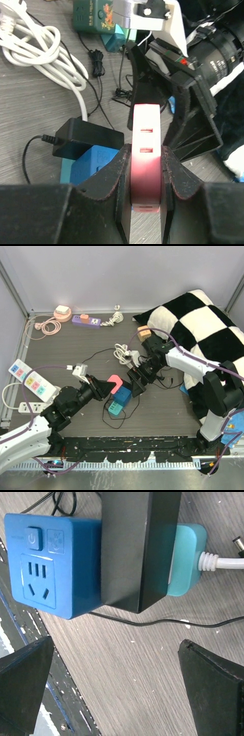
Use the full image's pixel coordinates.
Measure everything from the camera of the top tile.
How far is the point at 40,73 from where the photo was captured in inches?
13.42

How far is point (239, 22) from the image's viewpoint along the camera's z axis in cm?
21.5

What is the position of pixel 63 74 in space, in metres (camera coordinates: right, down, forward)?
(-0.085, -0.070, 0.335)

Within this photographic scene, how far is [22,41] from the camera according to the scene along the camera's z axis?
310 millimetres

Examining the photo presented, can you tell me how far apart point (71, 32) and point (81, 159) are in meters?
0.275

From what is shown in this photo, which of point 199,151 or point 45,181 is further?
point 45,181

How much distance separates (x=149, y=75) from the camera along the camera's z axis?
285mm

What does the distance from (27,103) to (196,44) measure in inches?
8.97

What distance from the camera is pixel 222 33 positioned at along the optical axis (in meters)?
0.219

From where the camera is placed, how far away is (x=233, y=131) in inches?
17.63

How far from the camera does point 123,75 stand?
44.6 cm

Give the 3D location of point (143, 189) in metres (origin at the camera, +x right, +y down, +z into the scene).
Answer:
(0.011, 0.035, 0.112)

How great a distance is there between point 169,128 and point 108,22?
272mm

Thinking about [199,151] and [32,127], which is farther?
[32,127]

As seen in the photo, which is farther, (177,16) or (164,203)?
(177,16)

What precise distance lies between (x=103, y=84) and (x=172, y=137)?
223 mm

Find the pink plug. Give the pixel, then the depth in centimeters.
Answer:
[146,122], 13.1 centimeters

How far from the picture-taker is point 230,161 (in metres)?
0.475
